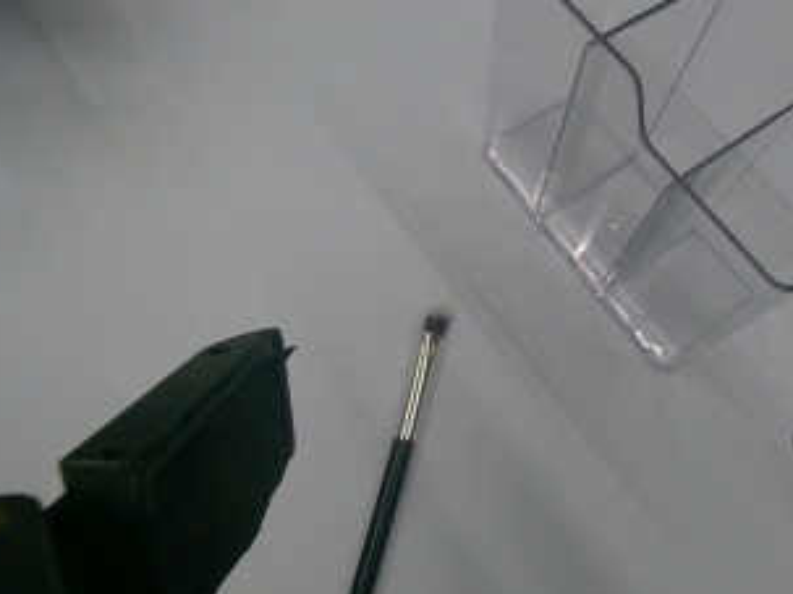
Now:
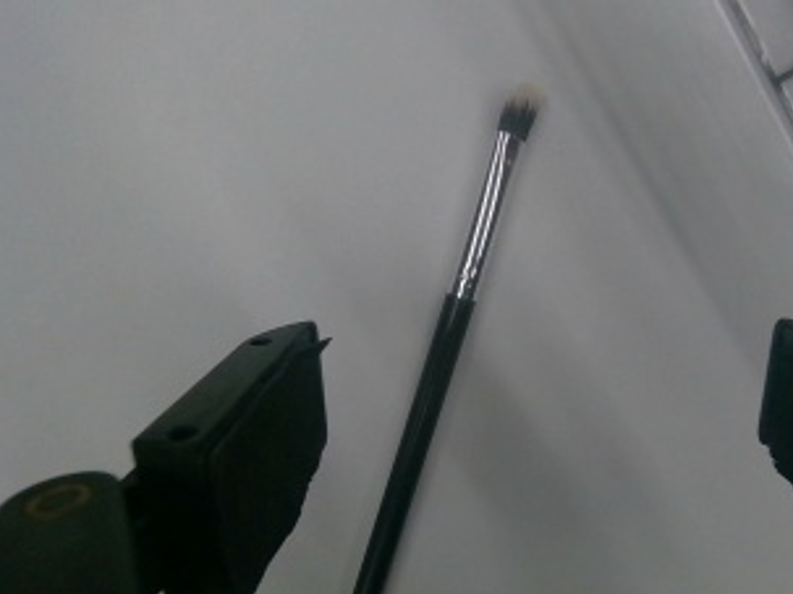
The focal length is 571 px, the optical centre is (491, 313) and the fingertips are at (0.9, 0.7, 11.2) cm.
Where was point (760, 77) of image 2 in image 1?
[589, 291]
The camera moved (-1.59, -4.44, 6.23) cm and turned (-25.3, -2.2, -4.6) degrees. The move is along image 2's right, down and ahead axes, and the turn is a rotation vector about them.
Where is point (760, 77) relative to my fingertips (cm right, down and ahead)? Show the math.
Match in image 1: (589, 291)
Lens distortion: small
Without the rotation = (589, 291) rotated by (25.3, 2.2, 4.6) degrees = (638, 25)
Disparity in x = 638 − 760 = -122 px
Pixels from centre = 638 − 491 = 147 px
Depth = (focal length × move right − pixels from centre × move ahead) ÷ disparity = (571 × (-1.59) − 147 × 6.23) ÷ (-122) = (-907.89 − 915.81) ÷ (-122) = -1823.7 ÷ (-122) = 14.9 cm
Right of the camera = (x − centre x) × depth ÷ focal length = (760 − 491) × 14.9 ÷ 571 = 7.0 cm
Down from the camera = (y − centre y) × depth ÷ focal length = (77 − 313) × 14.9 ÷ 571 = -6.2 cm
From the fingertips = (right, down, depth) − fingertips = (7.0, -6.2, 14.9) − (0.9, 0.7, 11.2) = (6.1, -6.9, 3.7) cm
Between the fingers? no
